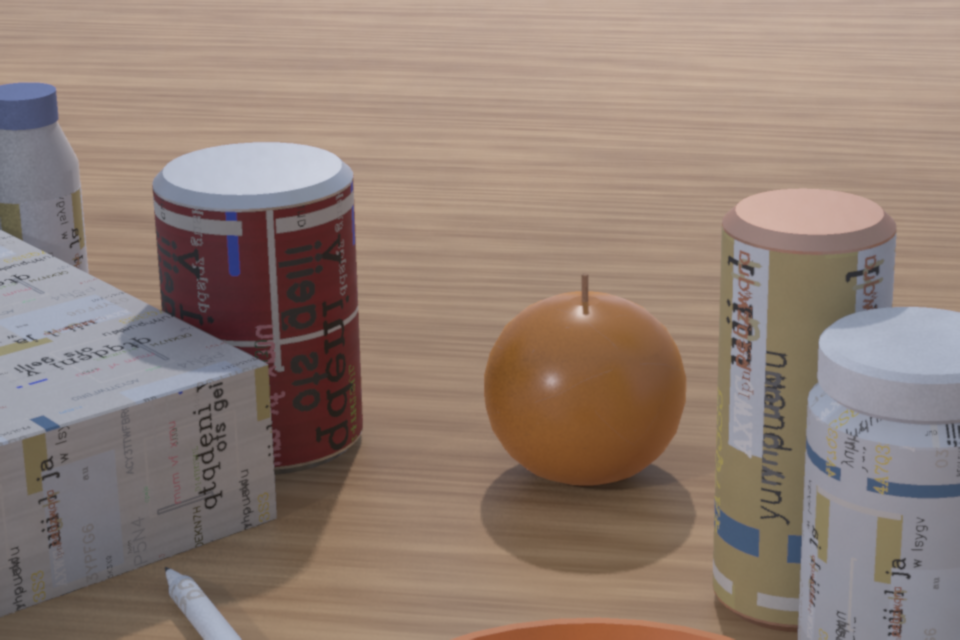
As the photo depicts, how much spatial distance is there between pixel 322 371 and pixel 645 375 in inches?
4.80

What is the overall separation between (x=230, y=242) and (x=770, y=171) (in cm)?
45.8

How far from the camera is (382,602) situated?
70.3 centimetres

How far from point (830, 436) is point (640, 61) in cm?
79.3

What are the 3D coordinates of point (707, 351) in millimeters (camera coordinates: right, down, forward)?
(97, 13, 904)

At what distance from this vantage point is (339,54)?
1.401m

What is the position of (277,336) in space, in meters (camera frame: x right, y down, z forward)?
(-0.073, 0.006, 0.773)

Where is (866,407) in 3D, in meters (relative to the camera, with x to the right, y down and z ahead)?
(0.108, 0.024, 0.593)

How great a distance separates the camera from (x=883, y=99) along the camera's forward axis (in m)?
1.275

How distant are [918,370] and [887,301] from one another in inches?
2.55

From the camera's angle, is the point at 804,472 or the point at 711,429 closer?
the point at 804,472

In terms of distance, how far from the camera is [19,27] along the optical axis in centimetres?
148.9

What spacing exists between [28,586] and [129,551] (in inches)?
1.50

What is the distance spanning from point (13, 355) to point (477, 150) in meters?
0.481

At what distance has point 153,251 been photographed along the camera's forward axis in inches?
40.84

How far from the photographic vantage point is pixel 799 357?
642 millimetres

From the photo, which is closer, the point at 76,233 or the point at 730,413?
the point at 730,413

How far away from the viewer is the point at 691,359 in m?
0.896

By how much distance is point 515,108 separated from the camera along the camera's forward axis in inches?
49.99

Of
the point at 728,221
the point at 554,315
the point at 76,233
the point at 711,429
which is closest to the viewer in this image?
the point at 728,221

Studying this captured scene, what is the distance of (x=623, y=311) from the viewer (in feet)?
2.507

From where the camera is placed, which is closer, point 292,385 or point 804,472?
point 804,472

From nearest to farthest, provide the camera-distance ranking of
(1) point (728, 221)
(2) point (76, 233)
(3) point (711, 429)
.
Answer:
(1) point (728, 221) < (3) point (711, 429) < (2) point (76, 233)
